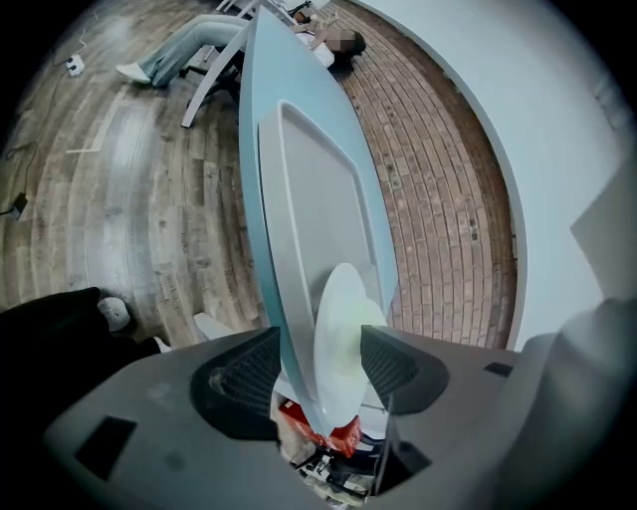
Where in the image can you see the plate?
[344,345]

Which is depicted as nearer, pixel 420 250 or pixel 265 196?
pixel 265 196

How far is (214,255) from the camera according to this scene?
0.700 meters

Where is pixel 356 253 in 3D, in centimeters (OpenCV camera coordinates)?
(6.0, -0.1, 24.5)

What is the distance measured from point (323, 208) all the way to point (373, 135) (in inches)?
37.18

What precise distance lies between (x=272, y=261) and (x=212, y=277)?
0.778 meters

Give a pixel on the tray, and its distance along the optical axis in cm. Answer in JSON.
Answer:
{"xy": [318, 208], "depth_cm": 16.7}

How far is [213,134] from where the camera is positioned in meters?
0.712

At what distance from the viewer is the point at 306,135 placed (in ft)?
0.516

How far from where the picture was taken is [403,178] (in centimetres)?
72.1

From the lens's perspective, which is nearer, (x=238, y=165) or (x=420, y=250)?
(x=420, y=250)

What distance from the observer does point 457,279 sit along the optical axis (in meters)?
0.637

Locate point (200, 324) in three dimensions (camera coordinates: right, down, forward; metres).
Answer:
(-0.493, 0.290, 0.489)

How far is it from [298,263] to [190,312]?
31.31 inches

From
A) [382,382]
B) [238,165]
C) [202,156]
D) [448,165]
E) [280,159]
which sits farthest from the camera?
[238,165]

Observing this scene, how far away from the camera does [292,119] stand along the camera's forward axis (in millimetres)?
129

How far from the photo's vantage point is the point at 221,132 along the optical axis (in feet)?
2.485

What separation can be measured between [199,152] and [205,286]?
0.775 meters

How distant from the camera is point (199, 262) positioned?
629 millimetres
